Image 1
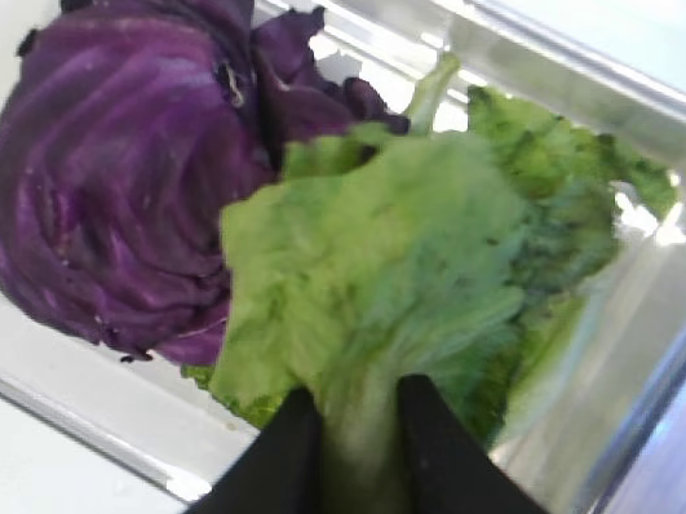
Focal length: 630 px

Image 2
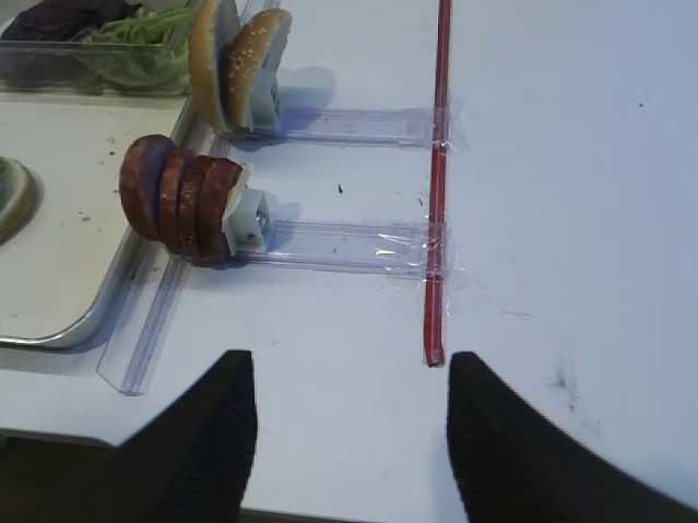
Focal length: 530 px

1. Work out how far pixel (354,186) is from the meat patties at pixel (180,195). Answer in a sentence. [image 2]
The distance is about 12.8cm.
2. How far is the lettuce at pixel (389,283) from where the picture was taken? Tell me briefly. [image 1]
Close to 10.3cm.
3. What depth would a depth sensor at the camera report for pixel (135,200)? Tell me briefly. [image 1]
15.4cm or so.
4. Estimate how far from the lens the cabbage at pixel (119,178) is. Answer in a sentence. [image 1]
I'd say 15.4cm.
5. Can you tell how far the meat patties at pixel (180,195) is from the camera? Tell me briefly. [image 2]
Depth: 30.4cm.
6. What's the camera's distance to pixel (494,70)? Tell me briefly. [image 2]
Around 44.6cm.
